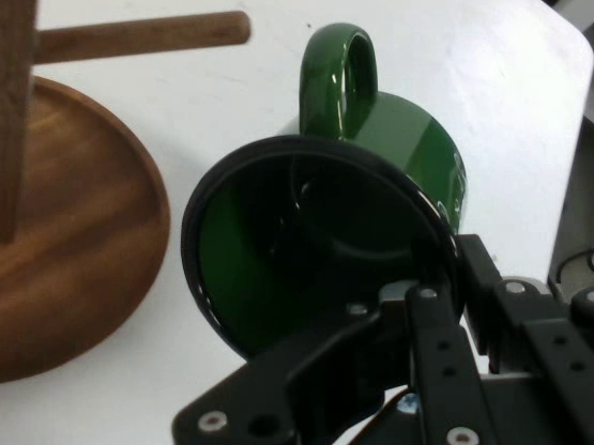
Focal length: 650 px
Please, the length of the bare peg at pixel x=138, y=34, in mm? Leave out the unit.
59

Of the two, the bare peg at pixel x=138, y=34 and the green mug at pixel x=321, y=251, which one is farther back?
green mug

